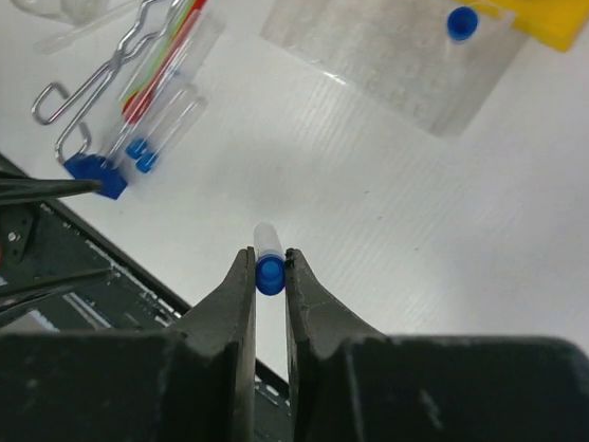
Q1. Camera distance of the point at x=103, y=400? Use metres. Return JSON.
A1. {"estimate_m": 0.031}

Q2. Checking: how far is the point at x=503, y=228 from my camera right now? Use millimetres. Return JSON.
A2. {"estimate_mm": 271}

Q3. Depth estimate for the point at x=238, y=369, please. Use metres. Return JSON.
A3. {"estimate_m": 0.069}

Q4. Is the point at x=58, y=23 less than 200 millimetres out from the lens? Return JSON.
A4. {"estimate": false}

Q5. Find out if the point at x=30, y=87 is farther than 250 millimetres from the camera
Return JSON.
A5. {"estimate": true}

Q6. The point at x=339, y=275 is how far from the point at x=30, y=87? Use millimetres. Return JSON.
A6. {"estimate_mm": 357}

